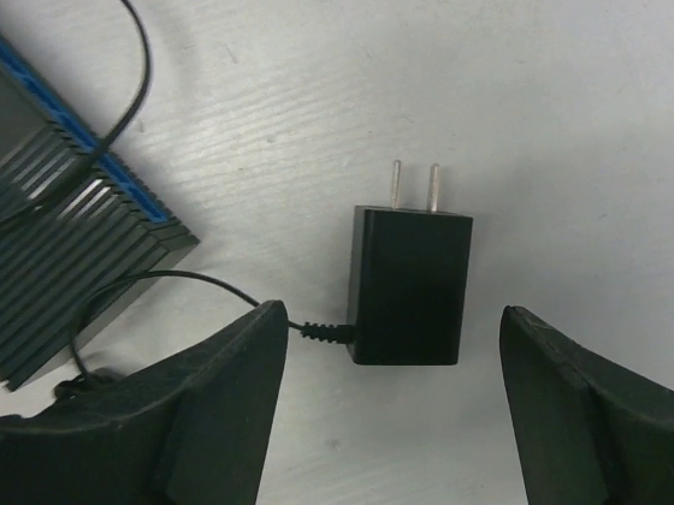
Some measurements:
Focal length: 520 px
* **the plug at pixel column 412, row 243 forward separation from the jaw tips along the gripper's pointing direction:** 0.02 meters
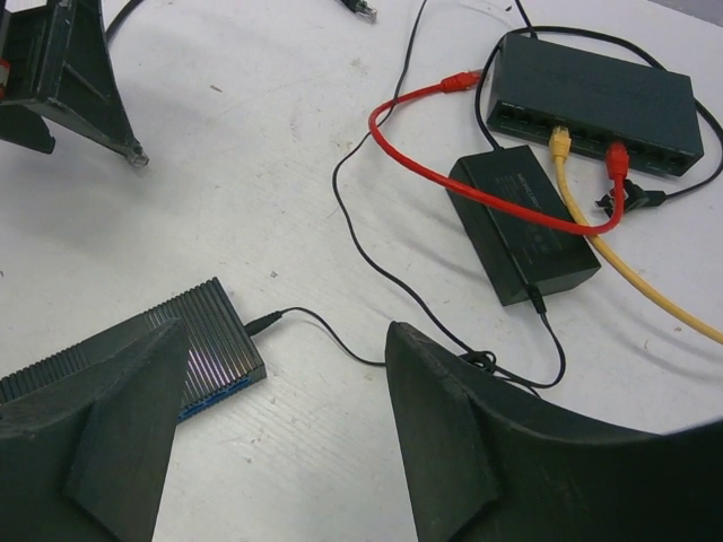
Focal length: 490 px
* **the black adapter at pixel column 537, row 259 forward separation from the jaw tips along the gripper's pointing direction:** 0.12 meters
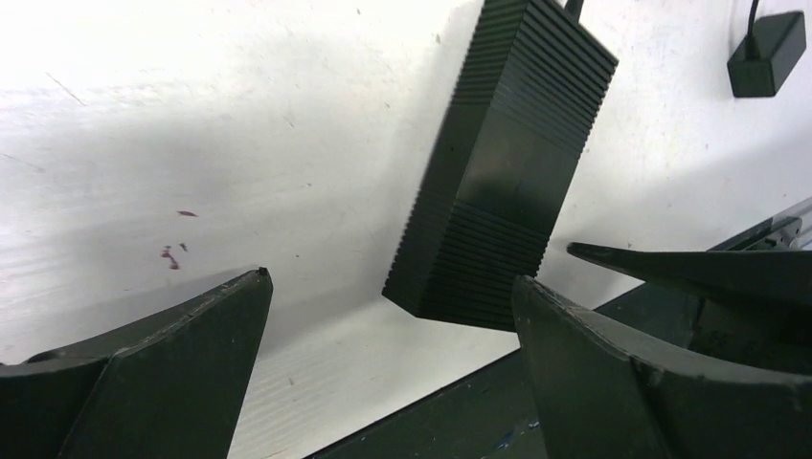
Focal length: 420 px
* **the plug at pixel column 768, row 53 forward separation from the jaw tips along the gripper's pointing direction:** 0.20 meters
